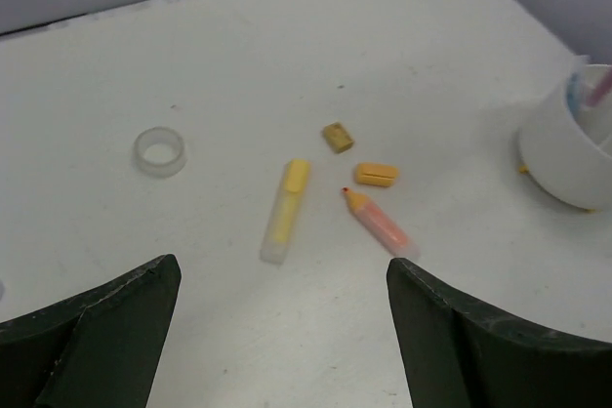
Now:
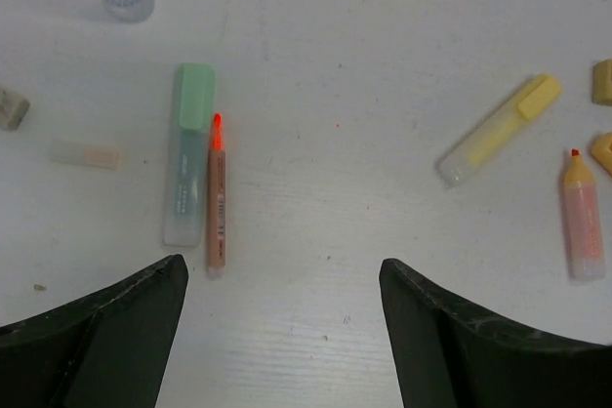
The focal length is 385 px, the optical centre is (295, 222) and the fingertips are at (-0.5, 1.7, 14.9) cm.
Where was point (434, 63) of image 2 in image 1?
[219, 198]
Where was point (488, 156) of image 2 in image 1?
[289, 229]
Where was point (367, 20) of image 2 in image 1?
[158, 201]
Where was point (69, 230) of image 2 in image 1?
out of view
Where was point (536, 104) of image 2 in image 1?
[296, 181]
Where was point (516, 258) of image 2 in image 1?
[358, 278]
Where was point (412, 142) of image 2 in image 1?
[235, 254]
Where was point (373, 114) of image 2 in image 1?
[197, 255]
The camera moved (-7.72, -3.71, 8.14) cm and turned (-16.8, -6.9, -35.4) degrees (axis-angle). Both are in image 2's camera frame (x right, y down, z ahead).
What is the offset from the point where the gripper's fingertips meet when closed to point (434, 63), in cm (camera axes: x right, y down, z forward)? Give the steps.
In image 1: (219, 198)
Lens distortion: small
Corrected for the turn = (219, 198) rotated by (16.8, 6.9, 35.4) degrees = (325, 58)
Disparity in x = 325 - 434 = -109 px
Pixels from centre = 325 - 295 = 30 px
Depth = (focal length · move right - pixels from centre · move ahead) / disparity = (385 · (-7.72) - 30 · 8.14) / (-109) = (-2972.2 - 244.2) / (-109) = -3216.4 / (-109) = 29.5 cm
Right of the camera ≈ 10.8 cm
Down from the camera ≈ -12.2 cm
From the fingertips = (right, down, depth) - fingertips = (10.8, -12.2, 29.5) - (-0.5, 1.7, 14.9) = (11.3, -13.9, 14.6) cm
Would the fingertips close on that exact spot? no
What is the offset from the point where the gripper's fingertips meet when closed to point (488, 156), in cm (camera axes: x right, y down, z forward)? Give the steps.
In image 1: (289, 229)
Lens distortion: small
Corrected for the turn = (289, 229) rotated by (16.8, 6.9, 35.4) degrees = (365, 130)
Disparity in x = 365 - 488 = -123 px
Pixels from centre = 365 - 295 = 70 px
Depth = (focal length · move right - pixels from centre · move ahead) / disparity = (385 · (-7.72) - 70 · 8.14) / (-123) = (-2972.2 - 569.8) / (-123) = -3542 / (-123) = 28.8 cm
Right of the camera ≈ 14.6 cm
Down from the camera ≈ -5.0 cm
From the fingertips = (right, down, depth) - fingertips = (14.6, -5.0, 28.8) - (-0.5, 1.7, 14.9) = (15.1, -6.7, 13.9) cm
Would the fingertips close on that exact spot? no
